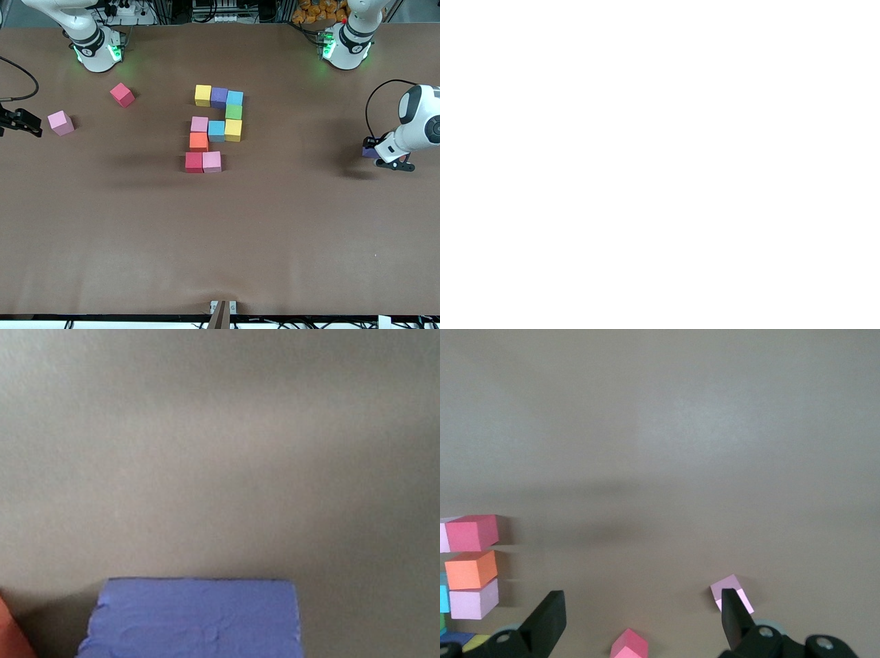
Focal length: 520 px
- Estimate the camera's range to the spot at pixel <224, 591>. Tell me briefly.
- It's roughly 6.3 inches from the lens.
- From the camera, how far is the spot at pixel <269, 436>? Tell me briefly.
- About 5.9 inches from the camera.
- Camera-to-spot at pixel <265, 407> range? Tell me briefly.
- 5.8 inches.
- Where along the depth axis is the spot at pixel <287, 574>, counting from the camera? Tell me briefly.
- That's 6.5 inches.
